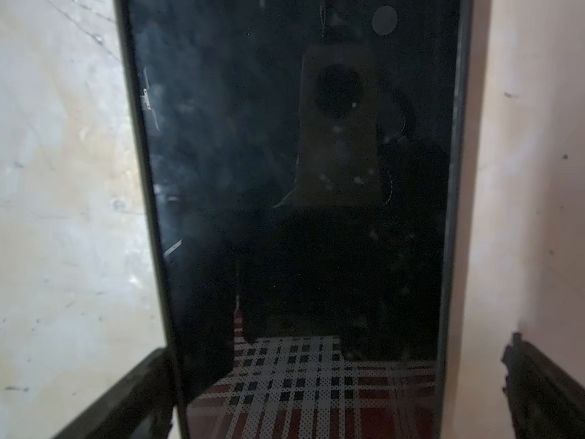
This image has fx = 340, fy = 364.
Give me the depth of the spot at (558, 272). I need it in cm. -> 8.8 cm
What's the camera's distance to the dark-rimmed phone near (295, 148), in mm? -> 83 mm
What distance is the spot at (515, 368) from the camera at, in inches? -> 3.4 in
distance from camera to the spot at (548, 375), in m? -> 0.075 m
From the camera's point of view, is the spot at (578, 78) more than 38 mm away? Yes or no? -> Yes
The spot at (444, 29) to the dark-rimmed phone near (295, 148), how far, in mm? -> 43 mm
